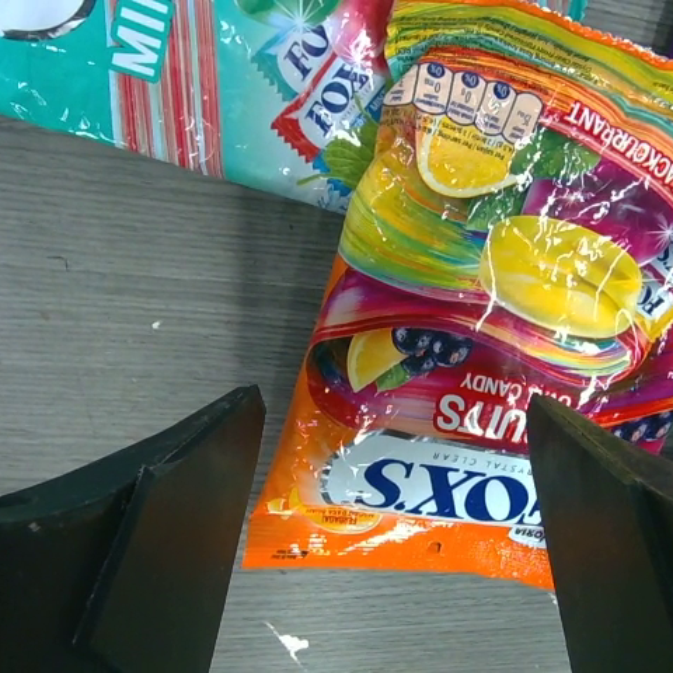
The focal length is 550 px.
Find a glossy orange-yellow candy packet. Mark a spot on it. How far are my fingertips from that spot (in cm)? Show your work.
Where the fingertips would meet: at (391, 401), depth ~ 14.9 cm
Glossy orange-yellow candy packet: at (540, 267), depth ~ 15.4 cm
Forward = object depth - fingertip depth = 15.4 - 14.9 = 0.5 cm
Right of the fingertips ~ 4.2 cm
Down from the fingertips ~ -3.7 cm
Distance = sqrt(forward**2 + right**2 + down**2) = sqrt(0.5**2 + 4.2**2 + (-3.7)**2) = 5.6 cm
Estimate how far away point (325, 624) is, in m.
0.203
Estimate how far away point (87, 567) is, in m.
0.067
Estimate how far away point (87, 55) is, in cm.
12.5
